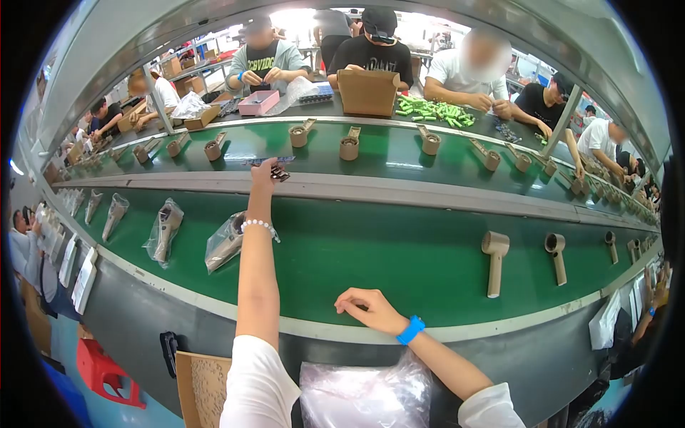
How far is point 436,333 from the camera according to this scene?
0.340 metres

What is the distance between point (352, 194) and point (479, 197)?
1.258ft

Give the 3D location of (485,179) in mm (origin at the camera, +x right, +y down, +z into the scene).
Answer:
(553, -127, 725)

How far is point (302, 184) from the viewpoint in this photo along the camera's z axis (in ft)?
1.956

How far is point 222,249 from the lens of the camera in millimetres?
438

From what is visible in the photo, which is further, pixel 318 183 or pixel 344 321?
pixel 318 183

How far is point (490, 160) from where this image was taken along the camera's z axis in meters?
0.650

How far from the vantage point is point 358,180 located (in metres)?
0.588

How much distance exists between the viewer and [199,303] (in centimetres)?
38.5

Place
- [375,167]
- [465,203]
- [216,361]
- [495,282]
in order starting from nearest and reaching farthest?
[216,361]
[495,282]
[465,203]
[375,167]

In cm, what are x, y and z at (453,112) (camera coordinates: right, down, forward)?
(52.1, -47.1, 87.2)

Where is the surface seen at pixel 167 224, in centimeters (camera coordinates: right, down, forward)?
(-49.5, 3.8, 46.5)

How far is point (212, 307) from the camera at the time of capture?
0.388m

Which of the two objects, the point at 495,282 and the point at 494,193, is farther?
the point at 494,193

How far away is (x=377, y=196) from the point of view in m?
0.575

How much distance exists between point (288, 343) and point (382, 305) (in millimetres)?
209

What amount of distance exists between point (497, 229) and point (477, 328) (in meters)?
0.289

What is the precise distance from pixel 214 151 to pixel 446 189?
80.0cm

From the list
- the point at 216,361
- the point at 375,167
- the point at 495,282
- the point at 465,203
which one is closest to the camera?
the point at 216,361

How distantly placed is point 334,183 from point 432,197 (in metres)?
0.275

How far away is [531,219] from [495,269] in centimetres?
31.6

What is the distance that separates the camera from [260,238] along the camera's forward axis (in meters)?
0.354

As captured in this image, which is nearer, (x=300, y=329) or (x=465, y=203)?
(x=300, y=329)
